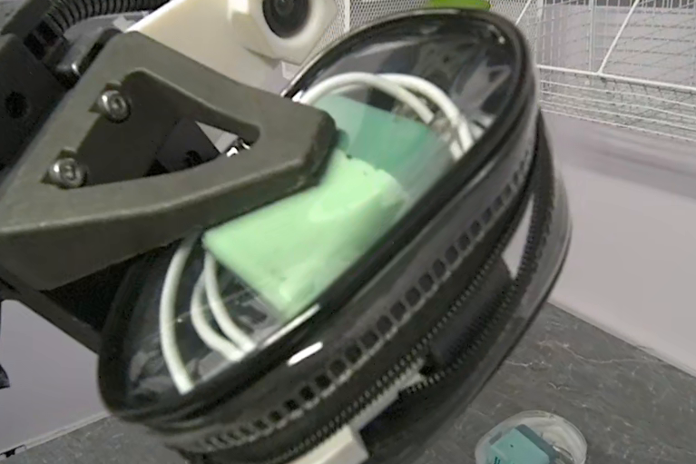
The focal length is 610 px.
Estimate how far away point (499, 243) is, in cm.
10.4
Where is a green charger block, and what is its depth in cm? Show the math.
Location: (289, 249)
Edges: (243, 282), (370, 163)
Size in pixels = √((370 − 243)² + (282 − 163)²) = 174 px
Real size ≈ 3.2 cm
Depth = focal length × real size / size in pixels = 610 × 3.2 / 174 = 11.2 cm
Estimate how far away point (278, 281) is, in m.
0.109
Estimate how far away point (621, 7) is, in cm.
64.0
